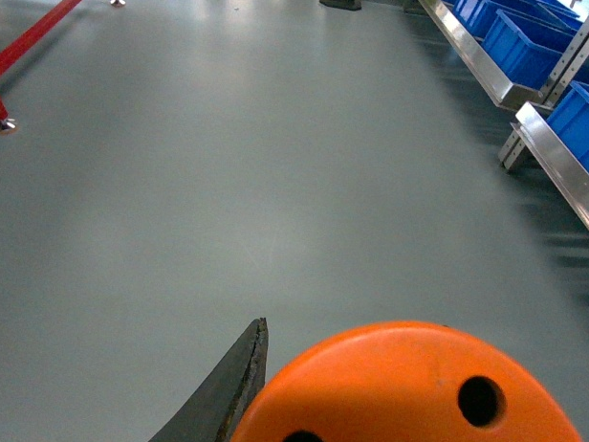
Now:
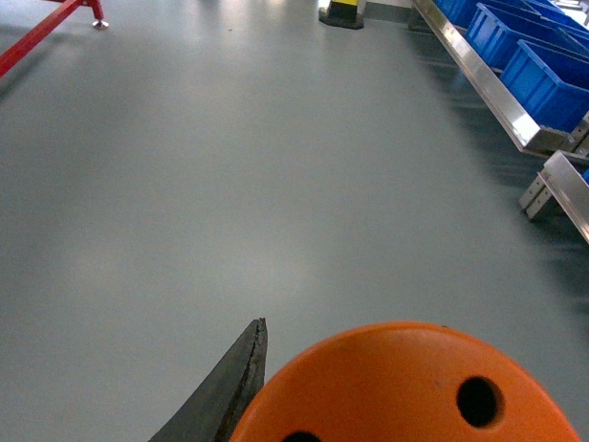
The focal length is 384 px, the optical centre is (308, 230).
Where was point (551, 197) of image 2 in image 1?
[524, 147]
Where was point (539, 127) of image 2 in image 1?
[513, 84]
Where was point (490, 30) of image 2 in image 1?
[473, 3]
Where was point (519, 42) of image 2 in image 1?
[498, 11]
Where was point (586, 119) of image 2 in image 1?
[552, 75]
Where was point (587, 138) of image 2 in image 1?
[553, 91]
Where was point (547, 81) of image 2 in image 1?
[520, 44]
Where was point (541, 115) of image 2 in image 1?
[515, 74]
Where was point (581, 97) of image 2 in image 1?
[548, 56]
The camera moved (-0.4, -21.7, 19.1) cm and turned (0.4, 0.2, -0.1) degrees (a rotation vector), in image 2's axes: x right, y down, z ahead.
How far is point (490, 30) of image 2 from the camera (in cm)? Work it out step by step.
In image 1: (473, 3)
Lens distortion: small
With the camera's turn undone = (473, 3) rotated by (-0.4, -0.2, 0.1) degrees = (471, 7)
Disparity in y = 7 - 30 = -23 px
Pixels from centre = 7 - 230 = -223 px
Depth = (focal length · move down - pixels from centre · move ahead) / disparity = (384 · (-21.7) - (-223) · 19.1) / (-23) = (-8332.8 - (-4259.3)) / (-23) = -4073.5 / (-23) = 177.1 cm
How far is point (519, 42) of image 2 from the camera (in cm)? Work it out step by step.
In image 1: (498, 11)
Lens distortion: small
With the camera's turn undone = (498, 11) rotated by (-0.4, -0.2, 0.1) degrees = (496, 15)
Disparity in y = 15 - 42 = -27 px
Pixels from centre = 15 - 230 = -215 px
Depth = (focal length · move down - pixels from centre · move ahead) / disparity = (384 · (-21.7) - (-215) · 19.1) / (-27) = (-8332.8 - (-4106.5)) / (-27) = -4226.3 / (-27) = 156.5 cm
